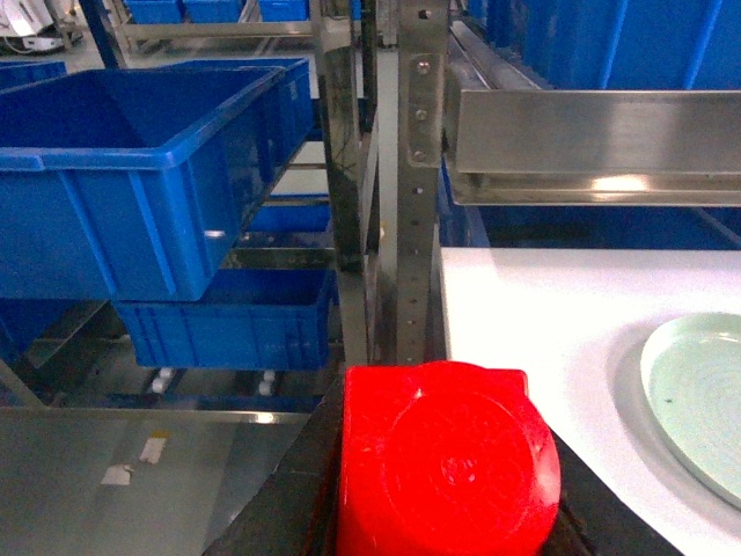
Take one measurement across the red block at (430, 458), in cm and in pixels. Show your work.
Real size ≈ 3.2 cm
Edges: (342, 458), (558, 458)
Size in the image = 558 − 342 = 216 px
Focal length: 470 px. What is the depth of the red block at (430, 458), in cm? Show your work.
Distance = focal length × real size / size in the image = 470 × 3.2 / 216 = 7.0 cm
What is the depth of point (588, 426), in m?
0.341
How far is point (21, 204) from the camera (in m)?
0.422
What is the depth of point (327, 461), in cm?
7.0
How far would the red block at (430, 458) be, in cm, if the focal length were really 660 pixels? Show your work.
Distance = focal length × real size / size in the image = 660 × 3.2 / 216 = 9.8 cm
